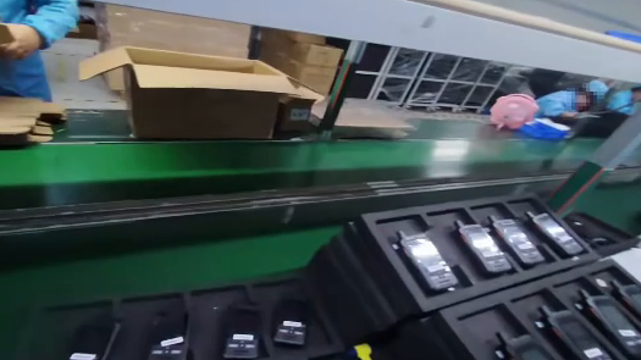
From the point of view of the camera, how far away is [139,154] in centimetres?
134.2

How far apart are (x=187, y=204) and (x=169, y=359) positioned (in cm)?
54.8

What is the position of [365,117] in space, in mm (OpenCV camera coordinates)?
(197, -368, 1768)

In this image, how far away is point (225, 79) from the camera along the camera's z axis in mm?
1198

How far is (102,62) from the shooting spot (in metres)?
1.25

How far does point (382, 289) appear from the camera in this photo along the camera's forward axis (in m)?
0.61

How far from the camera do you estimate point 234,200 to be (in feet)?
3.60

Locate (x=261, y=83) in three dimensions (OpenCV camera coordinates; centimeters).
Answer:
(-18.5, -39.7, 122.3)

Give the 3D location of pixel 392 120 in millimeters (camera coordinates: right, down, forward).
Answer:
(329, -354, 1811)

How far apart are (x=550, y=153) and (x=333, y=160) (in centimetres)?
197.2

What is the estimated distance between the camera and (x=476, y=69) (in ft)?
16.20

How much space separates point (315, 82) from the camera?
379.7cm

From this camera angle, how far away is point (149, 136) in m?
1.32

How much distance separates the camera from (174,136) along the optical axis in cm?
132.7
